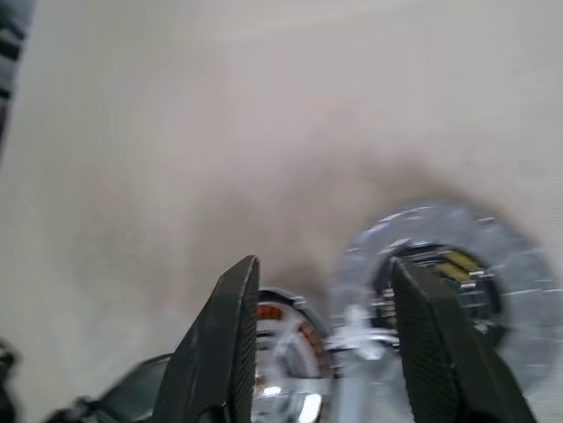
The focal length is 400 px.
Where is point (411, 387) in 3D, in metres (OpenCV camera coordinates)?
(0.028, 0.038, 0.086)

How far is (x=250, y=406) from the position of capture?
8.1 centimetres

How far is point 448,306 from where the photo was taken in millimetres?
78

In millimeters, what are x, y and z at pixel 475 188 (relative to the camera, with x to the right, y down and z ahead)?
(86, -10, 176)

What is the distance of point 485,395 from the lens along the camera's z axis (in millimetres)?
62

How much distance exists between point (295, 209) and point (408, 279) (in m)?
0.146

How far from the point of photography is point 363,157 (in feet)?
0.703

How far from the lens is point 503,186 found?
0.171 meters

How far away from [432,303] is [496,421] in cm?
2.3

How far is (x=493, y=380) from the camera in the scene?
64 millimetres

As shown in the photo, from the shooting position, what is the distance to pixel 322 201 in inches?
8.76

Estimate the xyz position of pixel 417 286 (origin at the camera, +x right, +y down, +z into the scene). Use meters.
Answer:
(0.029, 0.016, 0.085)

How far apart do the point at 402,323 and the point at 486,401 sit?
0.034 meters

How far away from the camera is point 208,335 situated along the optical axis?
70 millimetres

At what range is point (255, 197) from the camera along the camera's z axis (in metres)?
0.254
